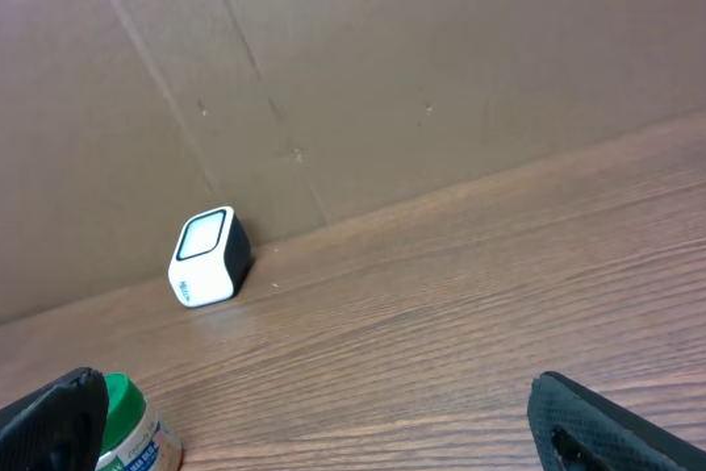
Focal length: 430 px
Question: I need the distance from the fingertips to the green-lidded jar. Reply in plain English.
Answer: That's about 28.3 centimeters.

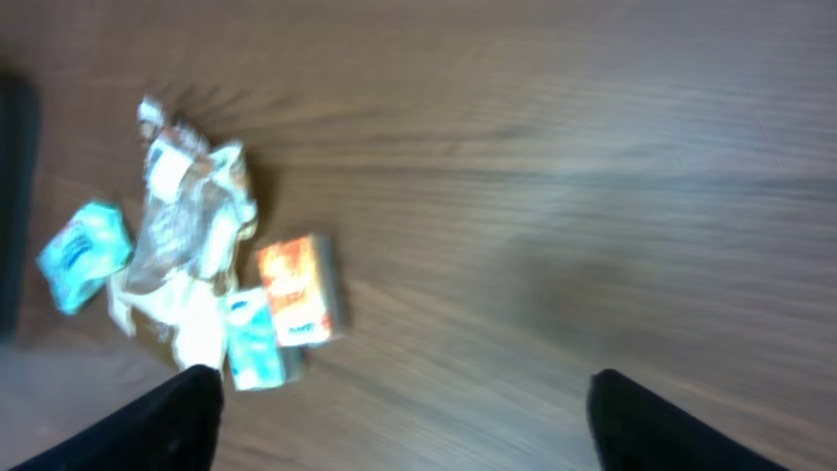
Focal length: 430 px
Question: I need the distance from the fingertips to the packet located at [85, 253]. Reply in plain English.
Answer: That's about 43.8 centimeters.

